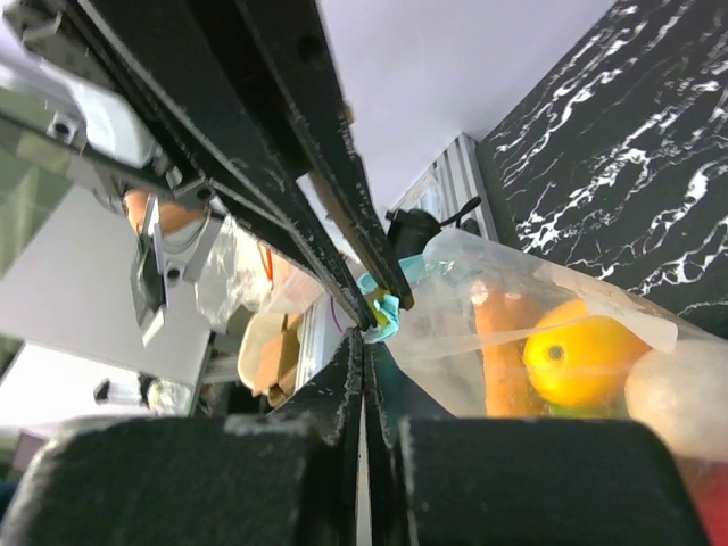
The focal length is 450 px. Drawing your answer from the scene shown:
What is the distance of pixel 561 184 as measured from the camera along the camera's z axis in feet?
1.69

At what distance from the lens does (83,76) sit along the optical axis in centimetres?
24.0

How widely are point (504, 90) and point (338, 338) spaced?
533 millimetres

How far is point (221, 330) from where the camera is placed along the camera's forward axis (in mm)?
2357

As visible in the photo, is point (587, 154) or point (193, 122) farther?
point (587, 154)

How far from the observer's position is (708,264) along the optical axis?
0.34m

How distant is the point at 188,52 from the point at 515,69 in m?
0.68

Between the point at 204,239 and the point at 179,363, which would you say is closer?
the point at 204,239

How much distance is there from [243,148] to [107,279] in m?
2.24

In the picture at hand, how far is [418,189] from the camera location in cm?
82.8

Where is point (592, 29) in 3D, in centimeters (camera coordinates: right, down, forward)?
(29.0, -32.3, 57.2)

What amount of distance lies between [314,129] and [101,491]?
114mm

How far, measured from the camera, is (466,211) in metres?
0.60

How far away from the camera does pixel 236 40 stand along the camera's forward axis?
0.13m

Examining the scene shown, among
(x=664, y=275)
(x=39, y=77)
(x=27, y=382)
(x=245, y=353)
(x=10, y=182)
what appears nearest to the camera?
(x=664, y=275)

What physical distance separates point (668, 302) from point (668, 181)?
0.386 feet

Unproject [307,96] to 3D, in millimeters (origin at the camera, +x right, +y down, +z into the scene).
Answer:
(-17, -52, 126)

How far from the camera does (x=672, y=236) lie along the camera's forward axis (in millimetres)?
376

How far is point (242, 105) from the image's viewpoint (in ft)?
0.40

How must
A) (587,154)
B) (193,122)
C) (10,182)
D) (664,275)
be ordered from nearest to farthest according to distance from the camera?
(193,122) < (664,275) < (587,154) < (10,182)

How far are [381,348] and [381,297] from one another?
29mm

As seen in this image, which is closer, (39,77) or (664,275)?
(664,275)

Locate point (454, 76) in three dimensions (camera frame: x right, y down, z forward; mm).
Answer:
(135, -315, 694)
